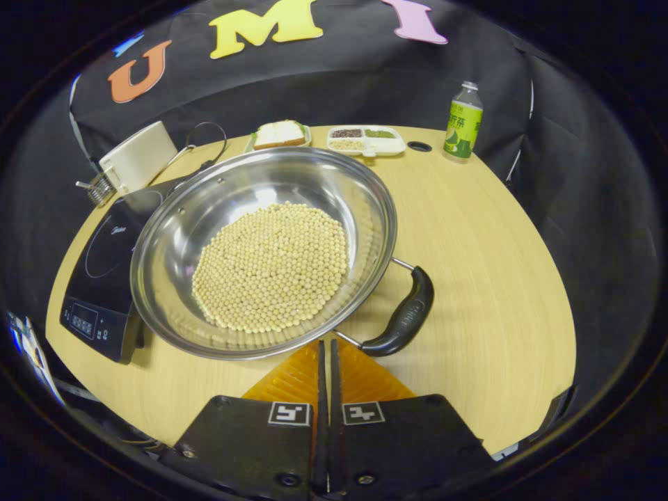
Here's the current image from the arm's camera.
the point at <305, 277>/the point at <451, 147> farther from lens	The point at <451, 147>
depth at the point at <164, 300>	7 inches
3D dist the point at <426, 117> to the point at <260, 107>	21 inches
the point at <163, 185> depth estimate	12 inches
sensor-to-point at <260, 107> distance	22 inches
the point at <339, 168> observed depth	10 inches
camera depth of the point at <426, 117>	23 inches
